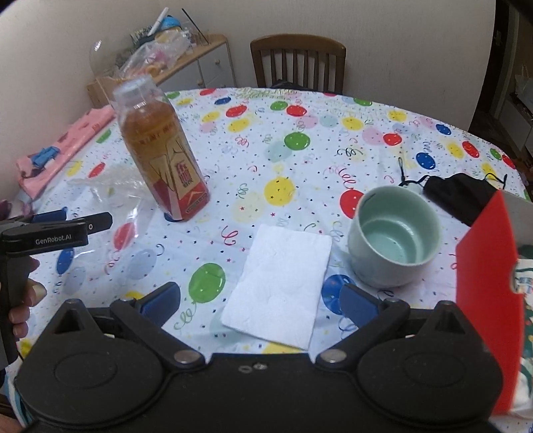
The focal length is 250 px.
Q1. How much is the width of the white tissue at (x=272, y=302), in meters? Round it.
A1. Roughly 0.08 m.

